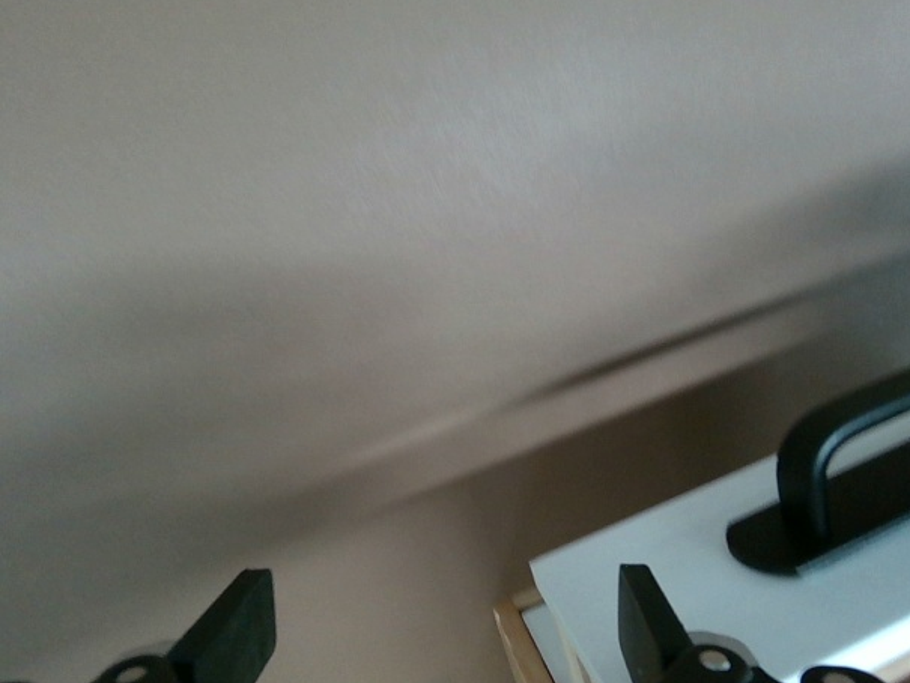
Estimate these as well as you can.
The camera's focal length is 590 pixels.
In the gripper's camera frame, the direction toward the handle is up.
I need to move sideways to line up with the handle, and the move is 122 millimetres to the right.
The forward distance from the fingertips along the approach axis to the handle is 30 millimetres.
